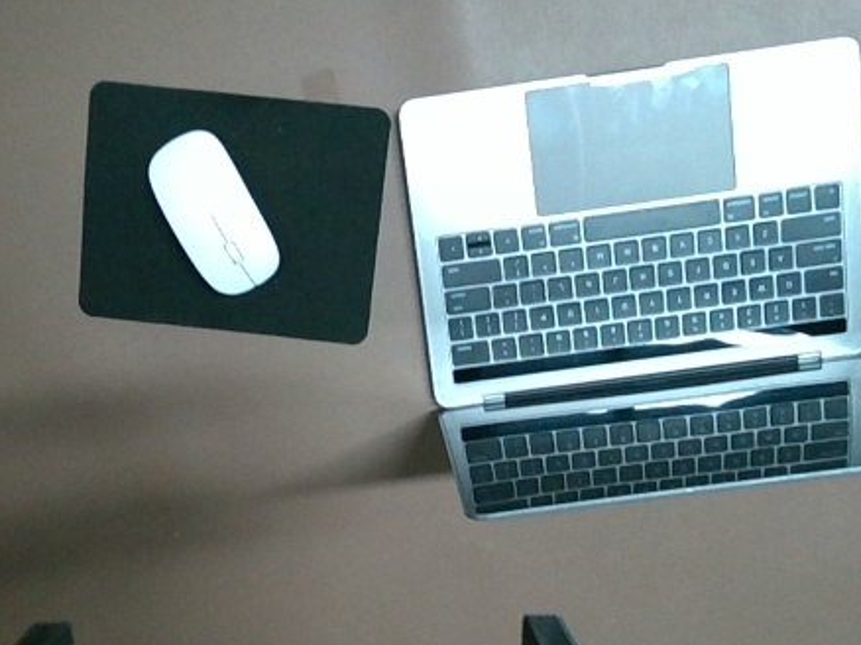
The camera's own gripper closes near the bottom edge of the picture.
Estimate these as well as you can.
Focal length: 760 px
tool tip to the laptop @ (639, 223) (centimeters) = 42.7
